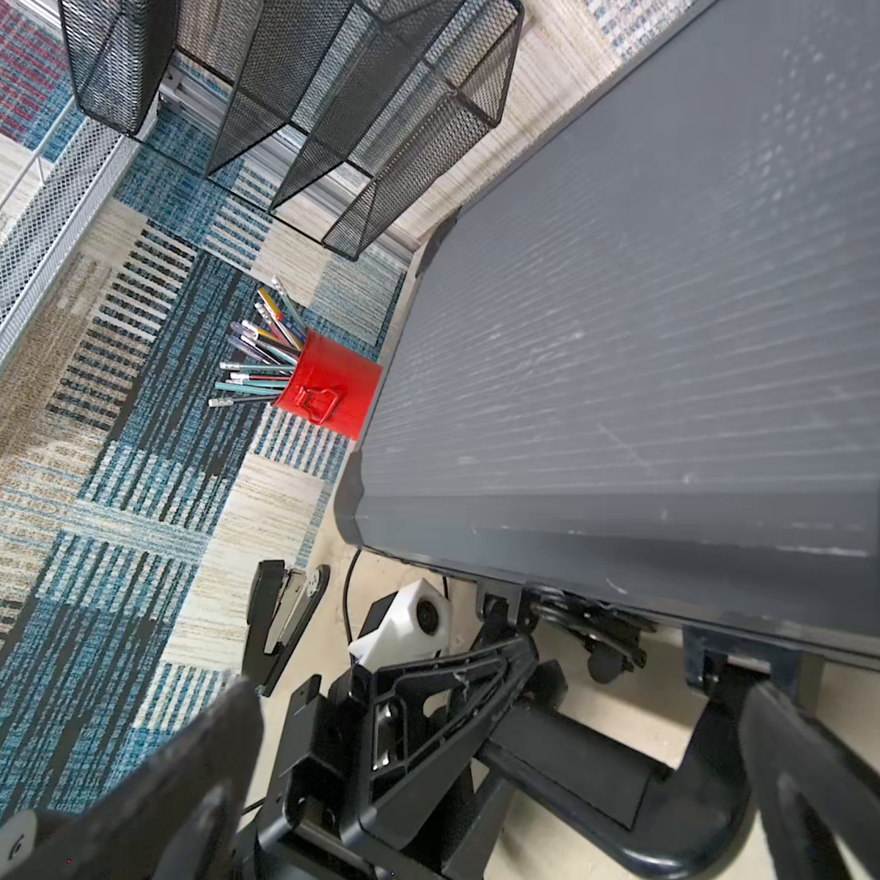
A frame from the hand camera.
left shift needed to align gripper with the latch seen at (602, 647)? no
Estimate the distance from the camera to the latch seen at (602, 647). Answer in meters. 0.210 m or so.
